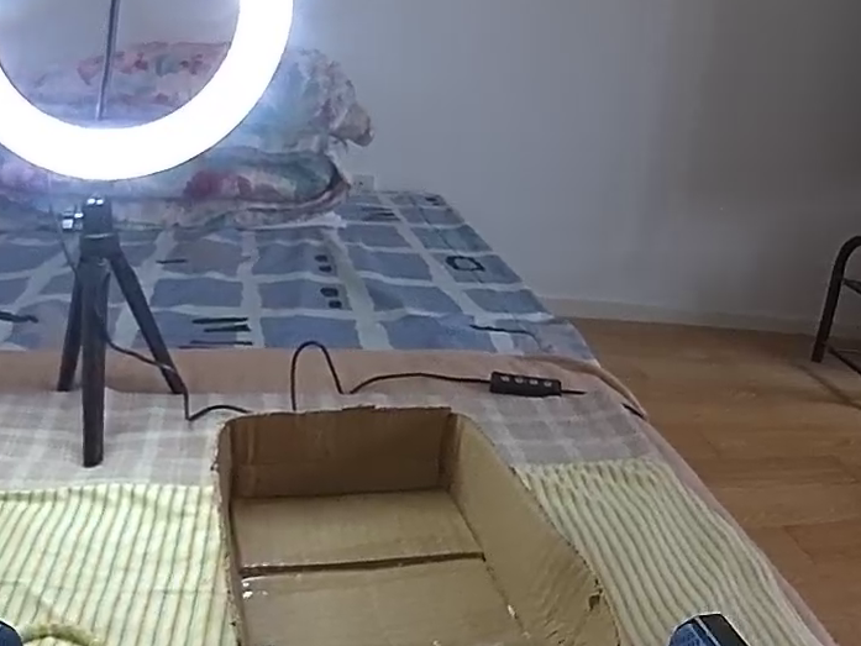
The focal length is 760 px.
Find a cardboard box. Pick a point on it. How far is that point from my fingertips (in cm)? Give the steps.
Where the fingertips would meet: at (352, 610), depth ~ 12.9 cm
Cardboard box: at (426, 635), depth ~ 40.6 cm
Forward = object depth - fingertip depth = 40.6 - 12.9 = 27.7 cm
Right of the fingertips ~ 4.3 cm
Down from the fingertips ~ 9.3 cm
Distance = sqrt(forward**2 + right**2 + down**2) = sqrt(27.7**2 + 4.3**2 + 9.3**2) = 29.5 cm
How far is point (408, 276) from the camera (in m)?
1.126
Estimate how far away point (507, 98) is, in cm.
171.3
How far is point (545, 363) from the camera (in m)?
0.800
